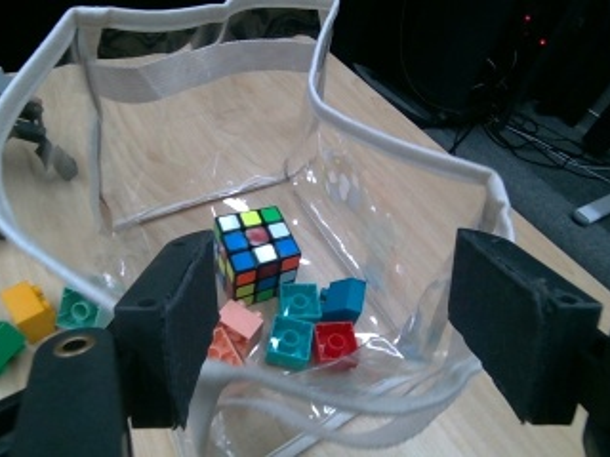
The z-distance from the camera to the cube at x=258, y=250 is 12.5 in.
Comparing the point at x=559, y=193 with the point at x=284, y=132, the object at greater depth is the point at x=559, y=193.
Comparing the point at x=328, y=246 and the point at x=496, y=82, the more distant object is the point at x=496, y=82.
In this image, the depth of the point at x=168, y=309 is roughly 2.7 in.
